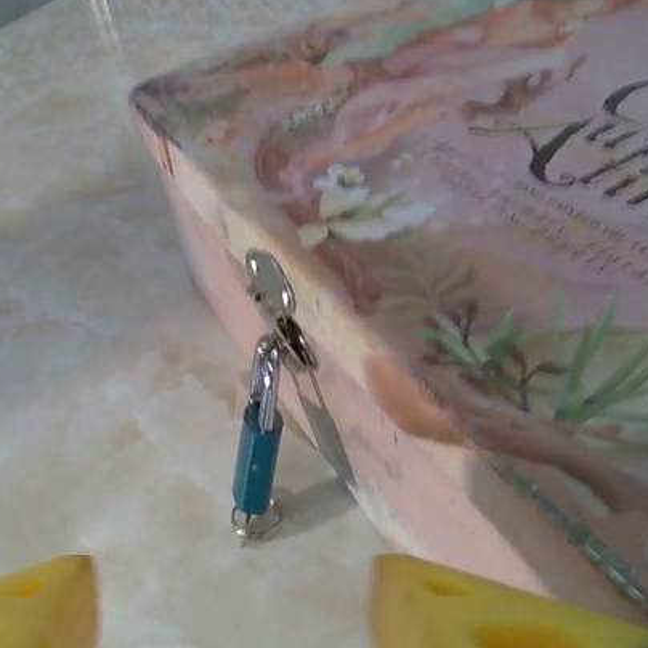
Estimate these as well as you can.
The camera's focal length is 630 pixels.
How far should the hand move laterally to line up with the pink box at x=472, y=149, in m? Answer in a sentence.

Taken left-right from the claw, the pink box at x=472, y=149 is located 0.062 m right.

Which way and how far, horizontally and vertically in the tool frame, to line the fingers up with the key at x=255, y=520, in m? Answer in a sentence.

Aligning the claw with the key at x=255, y=520 in gripper coordinates takes 0.007 m right and 0.060 m down.

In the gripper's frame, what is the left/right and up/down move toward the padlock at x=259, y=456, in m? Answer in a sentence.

The alignment correction needed for the padlock at x=259, y=456 in the end effector's frame is 0.007 m right and 0.029 m down.

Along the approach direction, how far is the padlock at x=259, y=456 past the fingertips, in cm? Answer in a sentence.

The padlock at x=259, y=456 lies ahead of the gripper tips, along the gripper axis, by 7.4 cm.

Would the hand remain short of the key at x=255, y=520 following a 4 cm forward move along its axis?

Yes

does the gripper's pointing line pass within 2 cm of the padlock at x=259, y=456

No

